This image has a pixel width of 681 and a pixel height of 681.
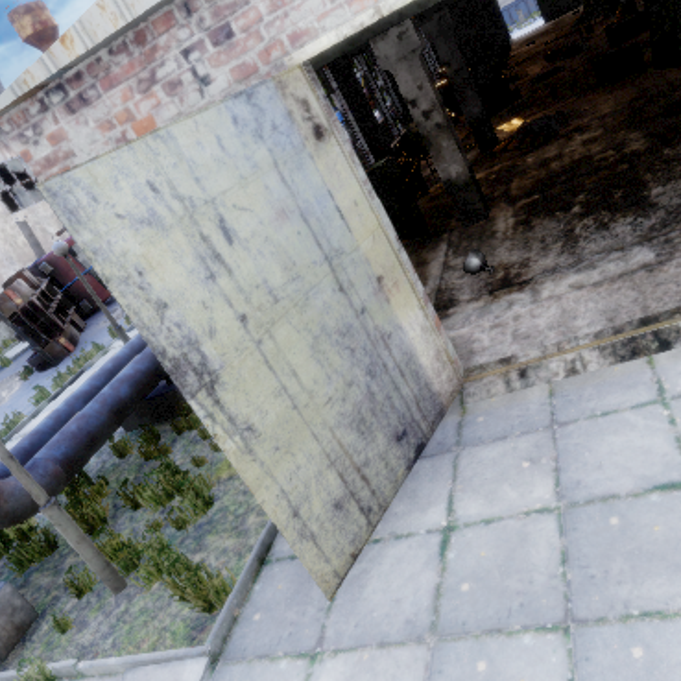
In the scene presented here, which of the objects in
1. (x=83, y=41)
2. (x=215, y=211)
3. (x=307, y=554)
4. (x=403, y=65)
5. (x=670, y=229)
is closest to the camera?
(x=215, y=211)

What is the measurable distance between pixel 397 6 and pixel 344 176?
159 centimetres

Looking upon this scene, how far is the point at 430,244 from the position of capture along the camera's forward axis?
11.6 metres

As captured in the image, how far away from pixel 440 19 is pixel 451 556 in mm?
14296

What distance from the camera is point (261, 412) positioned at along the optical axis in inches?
187

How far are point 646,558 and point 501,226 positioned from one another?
24.5ft

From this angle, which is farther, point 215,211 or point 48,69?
point 48,69

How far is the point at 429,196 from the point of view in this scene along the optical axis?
14968mm

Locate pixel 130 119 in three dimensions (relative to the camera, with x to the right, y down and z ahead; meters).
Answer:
(-2.21, -2.37, 6.19)

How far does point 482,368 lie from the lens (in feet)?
22.6

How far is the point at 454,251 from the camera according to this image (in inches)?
417

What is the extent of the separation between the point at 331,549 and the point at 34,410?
508 inches

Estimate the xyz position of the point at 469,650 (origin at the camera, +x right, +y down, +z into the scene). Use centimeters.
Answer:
(90, 210, 424)

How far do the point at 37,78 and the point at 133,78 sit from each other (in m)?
0.95

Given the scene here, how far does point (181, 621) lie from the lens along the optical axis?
6082 mm

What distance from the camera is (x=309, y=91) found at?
5.40 meters

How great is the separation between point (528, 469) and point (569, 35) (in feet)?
107

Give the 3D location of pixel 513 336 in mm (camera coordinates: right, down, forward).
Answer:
(2139, -81, 7124)

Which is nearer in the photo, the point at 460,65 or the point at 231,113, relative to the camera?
the point at 231,113

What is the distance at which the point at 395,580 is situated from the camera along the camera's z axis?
5.09m

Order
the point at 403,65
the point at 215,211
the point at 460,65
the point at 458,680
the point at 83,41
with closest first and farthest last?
1. the point at 458,680
2. the point at 215,211
3. the point at 83,41
4. the point at 403,65
5. the point at 460,65

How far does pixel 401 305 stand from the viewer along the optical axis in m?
6.10

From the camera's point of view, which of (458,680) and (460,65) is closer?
(458,680)
